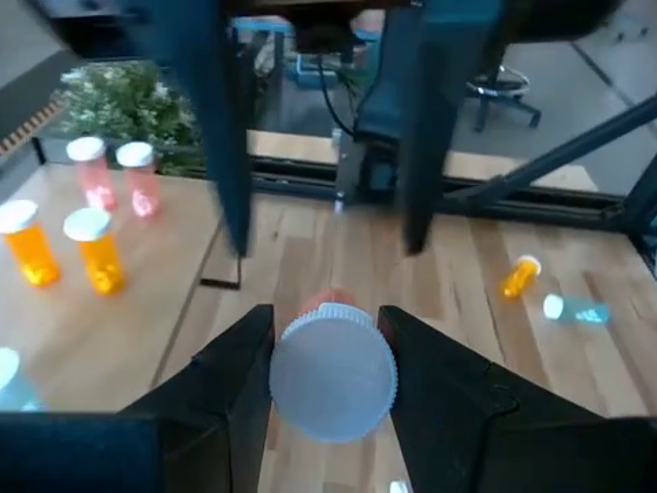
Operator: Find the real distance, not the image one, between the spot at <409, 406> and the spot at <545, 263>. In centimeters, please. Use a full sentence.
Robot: From the spot at <409, 406> to the spot at <545, 263> it is 58.0 centimetres.
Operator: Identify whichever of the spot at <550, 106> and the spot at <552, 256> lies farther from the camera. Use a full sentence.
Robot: Between the spot at <552, 256> and the spot at <550, 106>, the one that lies farther from the camera is the spot at <550, 106>.
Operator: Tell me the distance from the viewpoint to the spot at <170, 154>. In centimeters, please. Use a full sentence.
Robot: Measured from the camera, the spot at <170, 154> is 48.3 centimetres away.
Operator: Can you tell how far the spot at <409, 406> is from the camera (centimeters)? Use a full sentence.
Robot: In this image, the depth of the spot at <409, 406> is roughly 8.8 centimetres.
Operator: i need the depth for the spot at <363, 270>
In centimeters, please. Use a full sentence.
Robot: The spot at <363, 270> appears at a camera distance of 56.3 centimetres.
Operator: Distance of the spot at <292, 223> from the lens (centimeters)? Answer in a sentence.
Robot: The camera's distance to the spot at <292, 223> comes out to 61.8 centimetres.
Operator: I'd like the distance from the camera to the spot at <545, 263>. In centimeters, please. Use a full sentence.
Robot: Seen from the camera, the spot at <545, 263> lies at a depth of 60.3 centimetres.
